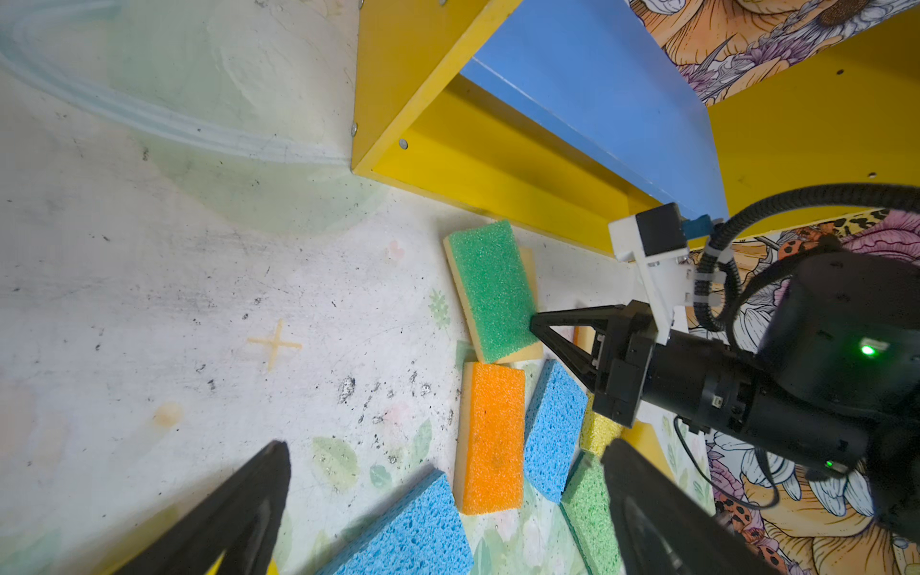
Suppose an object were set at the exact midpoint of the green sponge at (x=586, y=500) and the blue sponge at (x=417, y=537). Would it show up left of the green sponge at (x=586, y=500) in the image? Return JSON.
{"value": "yes"}
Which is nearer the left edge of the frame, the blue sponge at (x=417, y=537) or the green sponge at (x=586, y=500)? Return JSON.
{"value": "the blue sponge"}
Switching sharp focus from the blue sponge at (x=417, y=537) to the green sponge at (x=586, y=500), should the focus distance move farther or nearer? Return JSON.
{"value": "farther"}
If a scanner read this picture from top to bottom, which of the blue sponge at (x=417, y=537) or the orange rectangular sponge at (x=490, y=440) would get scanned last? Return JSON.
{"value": "the blue sponge"}
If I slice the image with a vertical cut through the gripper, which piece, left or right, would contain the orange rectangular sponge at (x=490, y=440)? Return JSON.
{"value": "right"}
